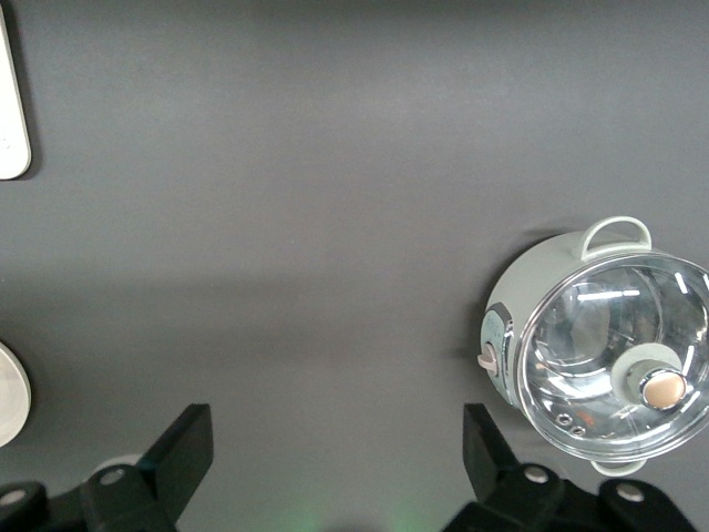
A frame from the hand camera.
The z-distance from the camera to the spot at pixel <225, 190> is 0.538 meters.
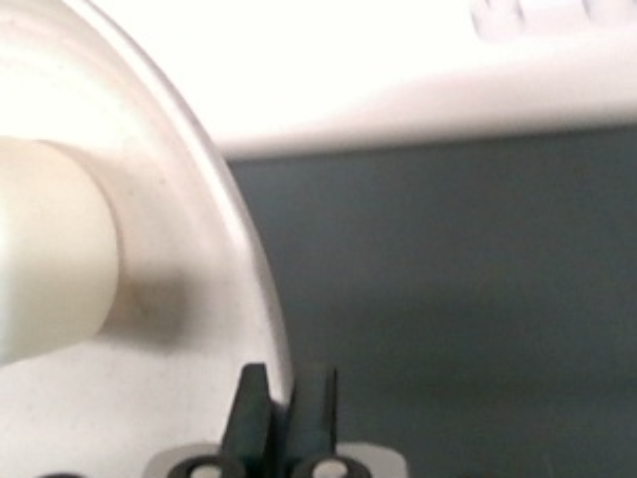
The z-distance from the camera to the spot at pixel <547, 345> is 0.314 meters.
